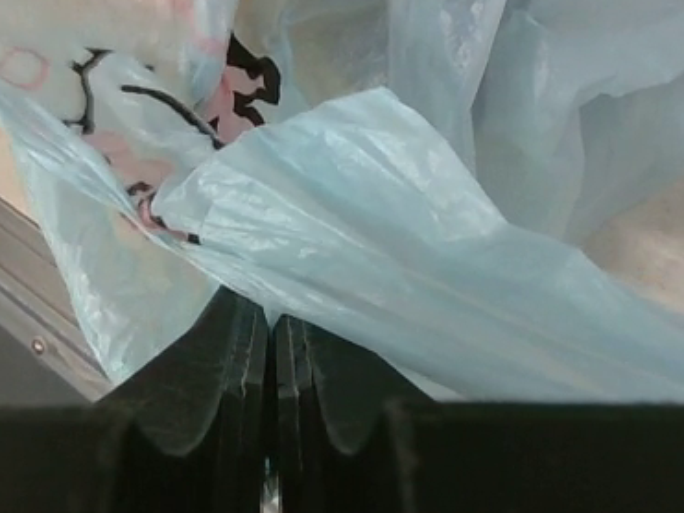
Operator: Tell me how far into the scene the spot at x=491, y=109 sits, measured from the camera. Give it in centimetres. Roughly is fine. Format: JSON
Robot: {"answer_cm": 22}
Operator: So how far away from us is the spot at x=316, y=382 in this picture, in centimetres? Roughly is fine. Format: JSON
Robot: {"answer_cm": 9}
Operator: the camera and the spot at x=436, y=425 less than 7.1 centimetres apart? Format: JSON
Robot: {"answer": true}
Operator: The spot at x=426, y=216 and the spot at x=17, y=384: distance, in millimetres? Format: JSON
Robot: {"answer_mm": 437}
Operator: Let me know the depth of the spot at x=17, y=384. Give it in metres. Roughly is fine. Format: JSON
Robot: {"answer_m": 0.47}
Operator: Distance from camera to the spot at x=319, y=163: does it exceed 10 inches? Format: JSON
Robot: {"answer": false}
